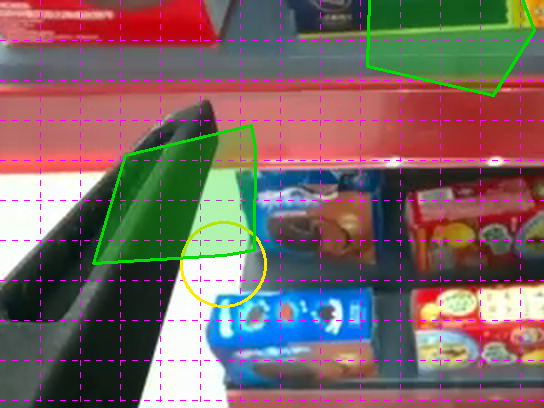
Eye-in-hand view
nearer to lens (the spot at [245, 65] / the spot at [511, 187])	the spot at [245, 65]
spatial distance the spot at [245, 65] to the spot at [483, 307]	323 millimetres
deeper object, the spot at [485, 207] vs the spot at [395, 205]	the spot at [395, 205]
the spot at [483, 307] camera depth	504 millimetres
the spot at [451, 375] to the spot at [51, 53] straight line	409 millimetres
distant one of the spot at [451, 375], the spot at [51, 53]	the spot at [451, 375]
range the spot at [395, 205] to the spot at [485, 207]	106 millimetres
